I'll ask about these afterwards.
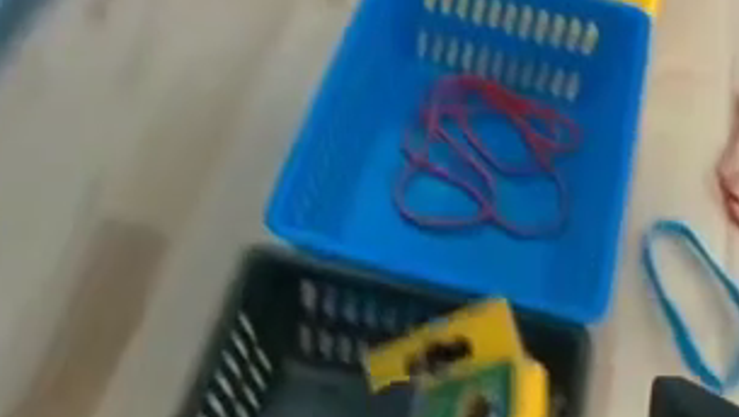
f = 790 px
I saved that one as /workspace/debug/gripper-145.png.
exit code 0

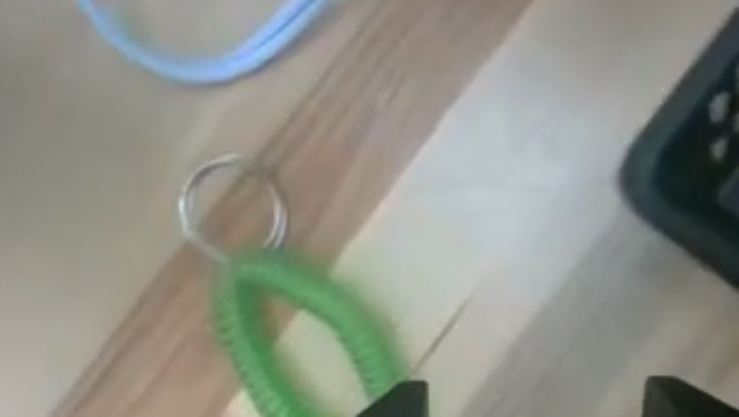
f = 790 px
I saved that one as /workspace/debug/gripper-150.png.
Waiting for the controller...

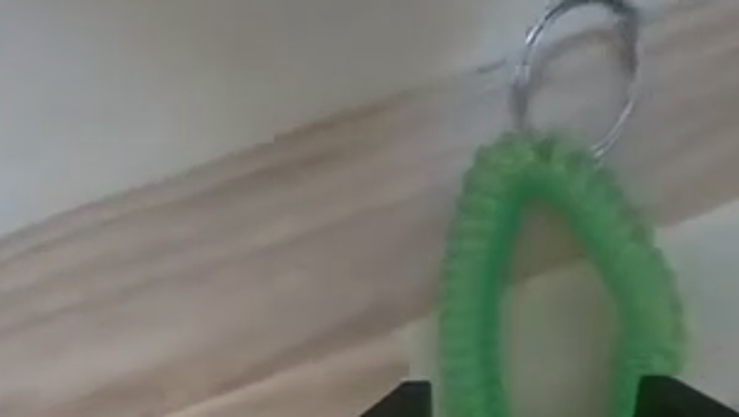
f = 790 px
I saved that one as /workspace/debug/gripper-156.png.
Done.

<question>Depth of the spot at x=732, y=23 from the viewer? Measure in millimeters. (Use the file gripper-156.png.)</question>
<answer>112 millimetres.</answer>
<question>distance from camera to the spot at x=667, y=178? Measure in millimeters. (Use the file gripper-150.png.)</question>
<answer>115 millimetres.</answer>
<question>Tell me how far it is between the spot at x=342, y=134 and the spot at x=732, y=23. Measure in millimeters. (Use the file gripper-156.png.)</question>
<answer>60 millimetres.</answer>
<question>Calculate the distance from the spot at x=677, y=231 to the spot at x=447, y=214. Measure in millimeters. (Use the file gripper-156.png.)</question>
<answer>34 millimetres.</answer>
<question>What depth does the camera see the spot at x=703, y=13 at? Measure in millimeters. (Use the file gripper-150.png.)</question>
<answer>162 millimetres.</answer>
